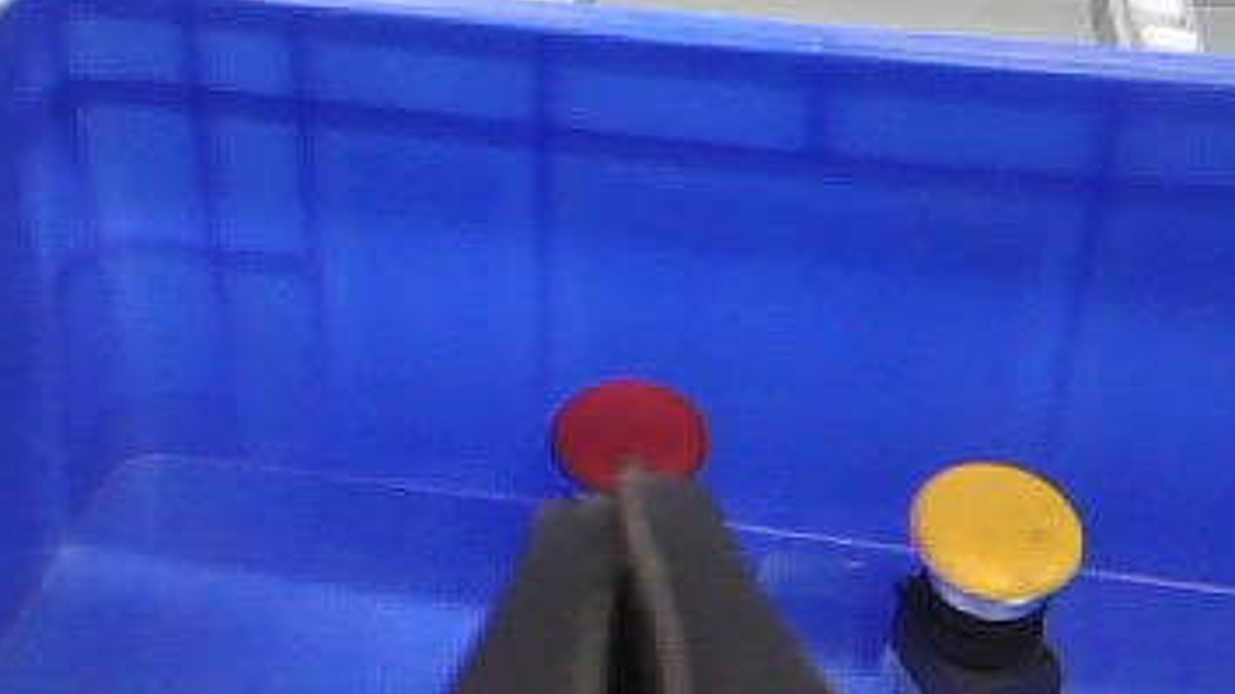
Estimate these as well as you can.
What's the camera depth reading for the yellow button at (x=992, y=524)? I need it in cm. Just the number.
38.1
How far should the jaws open to grab the yellow button at (x=992, y=524)? I need it in cm. Just the number.
3.7
